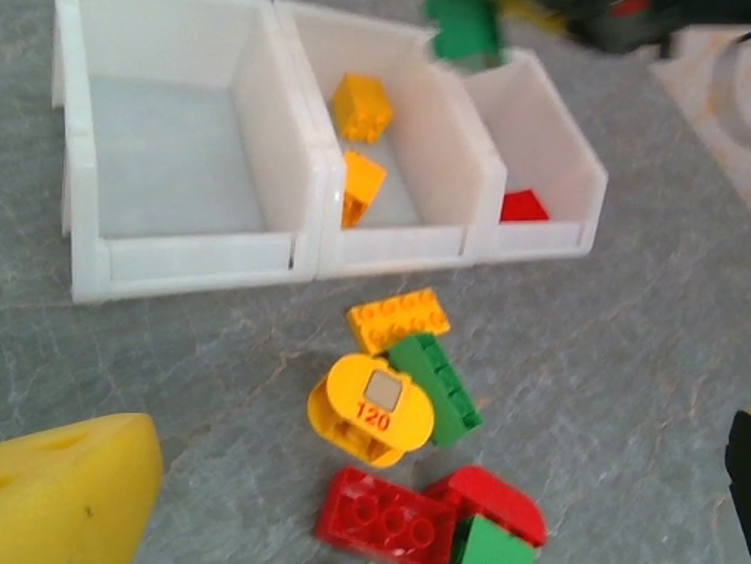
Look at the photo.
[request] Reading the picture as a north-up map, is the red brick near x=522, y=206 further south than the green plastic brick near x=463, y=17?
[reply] yes
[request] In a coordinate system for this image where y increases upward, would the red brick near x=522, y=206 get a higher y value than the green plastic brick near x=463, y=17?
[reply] no
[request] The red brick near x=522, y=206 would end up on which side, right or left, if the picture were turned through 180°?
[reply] left
